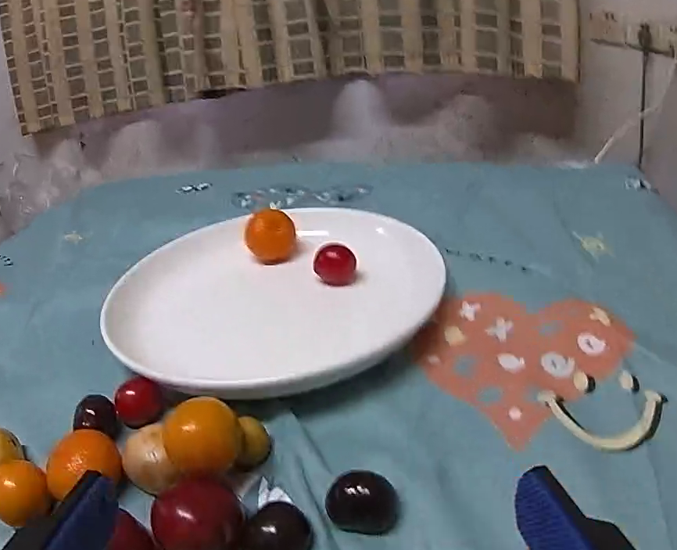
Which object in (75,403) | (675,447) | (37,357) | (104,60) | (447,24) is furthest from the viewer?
(104,60)

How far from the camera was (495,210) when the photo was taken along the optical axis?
1.589 feet

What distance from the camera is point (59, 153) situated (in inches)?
50.00

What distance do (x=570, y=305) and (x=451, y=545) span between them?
0.674 feet

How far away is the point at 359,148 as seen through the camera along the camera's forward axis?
1.138 metres

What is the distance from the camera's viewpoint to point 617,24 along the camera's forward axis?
857mm

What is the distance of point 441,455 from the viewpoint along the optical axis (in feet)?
0.746

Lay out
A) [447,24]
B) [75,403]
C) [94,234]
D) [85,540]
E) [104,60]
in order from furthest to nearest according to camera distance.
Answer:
[104,60] → [447,24] → [94,234] → [75,403] → [85,540]

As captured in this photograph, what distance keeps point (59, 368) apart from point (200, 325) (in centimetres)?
12.0

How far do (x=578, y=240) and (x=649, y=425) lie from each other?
0.232 meters

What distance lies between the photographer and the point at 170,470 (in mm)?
214

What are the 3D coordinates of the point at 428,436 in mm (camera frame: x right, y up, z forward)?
(48, -84, 241)

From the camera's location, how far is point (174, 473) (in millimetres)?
215

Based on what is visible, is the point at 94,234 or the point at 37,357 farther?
the point at 94,234

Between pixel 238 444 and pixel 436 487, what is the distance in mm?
97

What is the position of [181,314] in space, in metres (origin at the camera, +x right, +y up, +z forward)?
(-0.126, -0.030, 0.371)

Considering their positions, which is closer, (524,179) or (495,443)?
(495,443)

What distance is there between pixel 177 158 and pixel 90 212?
0.628 m

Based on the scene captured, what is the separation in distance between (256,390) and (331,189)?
0.375 metres

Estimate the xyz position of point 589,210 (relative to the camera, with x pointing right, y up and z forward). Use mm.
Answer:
(268, 76, 465)

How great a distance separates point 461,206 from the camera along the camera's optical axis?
0.501m

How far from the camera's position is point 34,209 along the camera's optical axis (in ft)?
3.612

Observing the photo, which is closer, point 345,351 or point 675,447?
point 675,447
